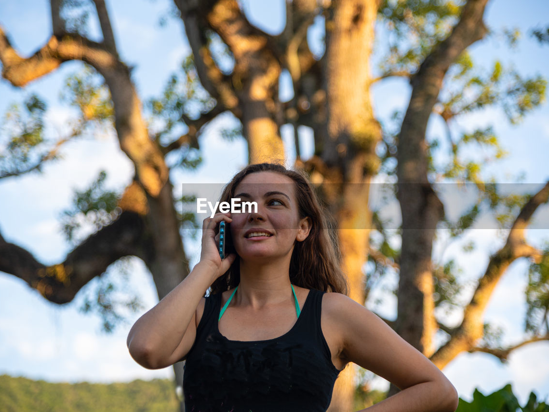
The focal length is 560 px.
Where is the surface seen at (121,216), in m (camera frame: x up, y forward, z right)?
(-0.17, 8.95, -2.46)

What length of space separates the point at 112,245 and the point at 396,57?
619cm

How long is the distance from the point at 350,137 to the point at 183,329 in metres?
4.94

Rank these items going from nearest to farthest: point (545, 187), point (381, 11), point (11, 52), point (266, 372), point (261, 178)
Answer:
point (266, 372) → point (261, 178) → point (545, 187) → point (11, 52) → point (381, 11)

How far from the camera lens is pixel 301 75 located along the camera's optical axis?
30.8 feet

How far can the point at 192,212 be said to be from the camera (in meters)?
9.20

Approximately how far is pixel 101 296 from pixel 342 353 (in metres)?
7.92

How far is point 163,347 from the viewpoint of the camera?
2.03 m

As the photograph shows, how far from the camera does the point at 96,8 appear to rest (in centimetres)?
818

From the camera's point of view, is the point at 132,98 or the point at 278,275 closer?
the point at 278,275

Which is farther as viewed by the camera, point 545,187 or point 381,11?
point 381,11

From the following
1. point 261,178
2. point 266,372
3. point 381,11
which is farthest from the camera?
point 381,11

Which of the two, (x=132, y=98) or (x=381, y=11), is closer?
(x=132, y=98)

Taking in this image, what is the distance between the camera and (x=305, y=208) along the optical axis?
2648 mm

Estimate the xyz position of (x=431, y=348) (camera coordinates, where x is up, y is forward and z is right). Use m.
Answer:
(-1.64, 6.41, 1.81)

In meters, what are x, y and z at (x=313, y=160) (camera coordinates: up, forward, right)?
(0.56, 6.84, 0.47)

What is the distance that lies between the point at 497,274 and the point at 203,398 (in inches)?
237

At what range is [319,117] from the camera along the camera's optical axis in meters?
8.88

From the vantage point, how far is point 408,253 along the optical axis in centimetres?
638

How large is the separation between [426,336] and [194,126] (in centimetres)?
528

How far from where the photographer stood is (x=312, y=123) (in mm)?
9226

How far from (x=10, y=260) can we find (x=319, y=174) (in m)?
5.18

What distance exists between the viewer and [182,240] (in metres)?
8.35
